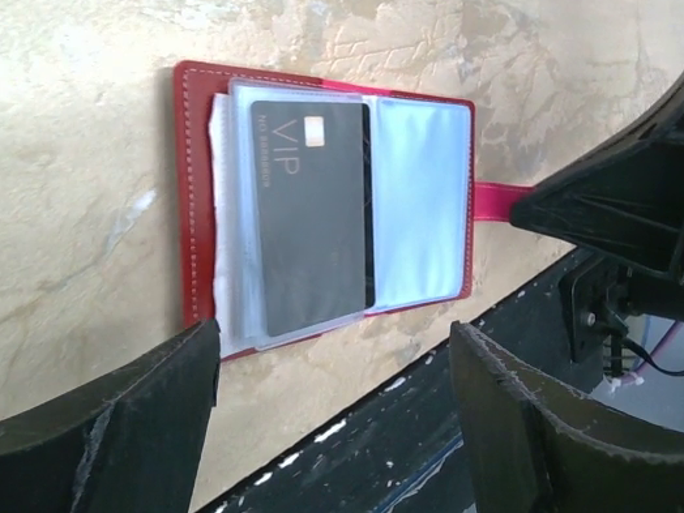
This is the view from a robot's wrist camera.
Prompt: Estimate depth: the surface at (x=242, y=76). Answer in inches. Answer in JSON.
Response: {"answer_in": 6.9}

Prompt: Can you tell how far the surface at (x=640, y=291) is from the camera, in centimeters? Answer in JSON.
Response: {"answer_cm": 38.0}

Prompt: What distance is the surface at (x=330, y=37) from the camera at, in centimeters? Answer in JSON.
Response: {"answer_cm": 20.5}

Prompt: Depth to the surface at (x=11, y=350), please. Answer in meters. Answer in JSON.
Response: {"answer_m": 0.153}

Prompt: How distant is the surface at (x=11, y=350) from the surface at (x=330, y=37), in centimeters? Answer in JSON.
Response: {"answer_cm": 15.8}

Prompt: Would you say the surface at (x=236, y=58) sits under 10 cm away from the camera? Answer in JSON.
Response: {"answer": false}

